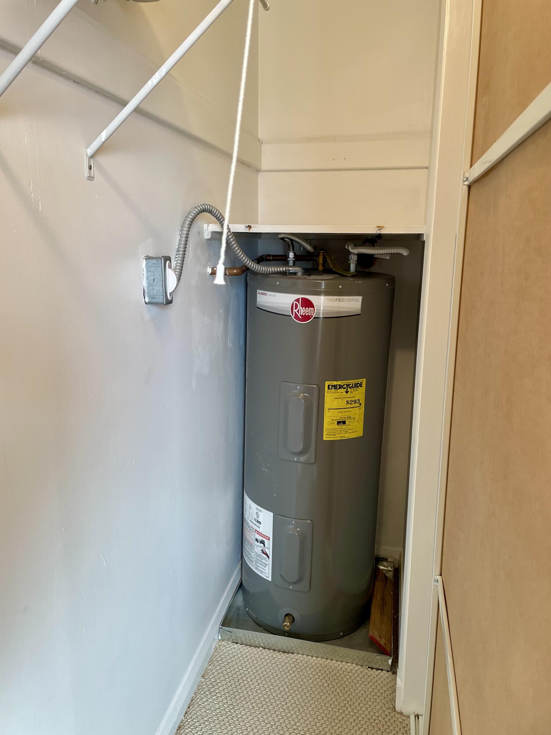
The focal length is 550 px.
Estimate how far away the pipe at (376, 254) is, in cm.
180.9
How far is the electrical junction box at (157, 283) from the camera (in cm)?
122.6
